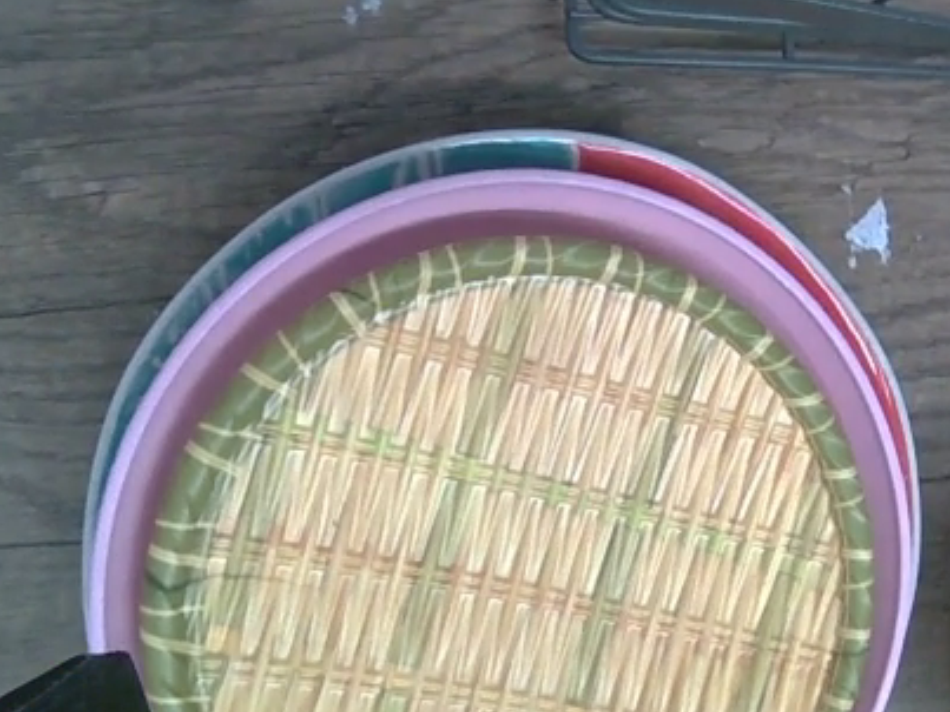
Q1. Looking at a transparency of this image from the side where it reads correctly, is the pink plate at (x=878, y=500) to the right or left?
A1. Right

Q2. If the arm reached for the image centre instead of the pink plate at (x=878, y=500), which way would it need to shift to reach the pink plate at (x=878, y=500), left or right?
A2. Right

